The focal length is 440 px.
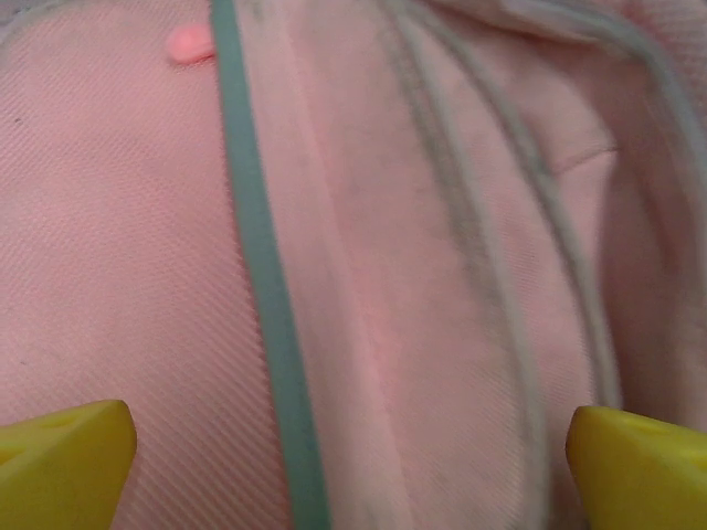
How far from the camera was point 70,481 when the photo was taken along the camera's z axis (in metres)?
0.075

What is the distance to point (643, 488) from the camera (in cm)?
7.2

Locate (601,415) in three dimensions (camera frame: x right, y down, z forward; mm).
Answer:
(50, 29, 85)

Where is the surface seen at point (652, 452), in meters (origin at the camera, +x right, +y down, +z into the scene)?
(0.050, 0.030, 0.071)

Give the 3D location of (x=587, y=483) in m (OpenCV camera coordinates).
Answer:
(0.049, 0.044, 0.088)

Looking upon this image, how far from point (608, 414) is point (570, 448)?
0.014 metres

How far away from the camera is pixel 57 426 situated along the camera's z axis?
79 mm

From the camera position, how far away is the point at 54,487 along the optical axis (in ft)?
0.234

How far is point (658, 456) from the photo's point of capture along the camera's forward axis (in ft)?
0.227

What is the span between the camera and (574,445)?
3.67 inches

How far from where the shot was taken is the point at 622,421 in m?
0.082

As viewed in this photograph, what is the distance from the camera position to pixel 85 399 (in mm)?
109

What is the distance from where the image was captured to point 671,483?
0.066 m
